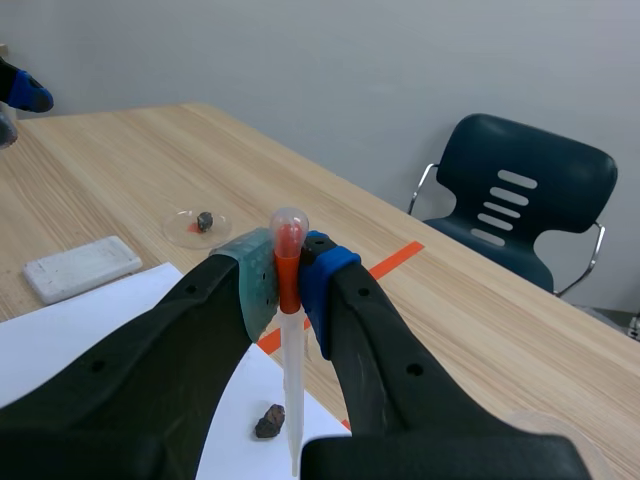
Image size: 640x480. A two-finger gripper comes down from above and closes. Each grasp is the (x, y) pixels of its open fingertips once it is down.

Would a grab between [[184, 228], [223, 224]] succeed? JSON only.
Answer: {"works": true}

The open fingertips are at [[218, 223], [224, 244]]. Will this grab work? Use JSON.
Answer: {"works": false, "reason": "slips"}

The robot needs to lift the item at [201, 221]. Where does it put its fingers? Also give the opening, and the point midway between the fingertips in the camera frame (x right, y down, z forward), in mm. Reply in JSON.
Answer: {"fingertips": [[189, 226], [219, 227]], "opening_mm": 40, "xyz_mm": [-167, -15, 537]}

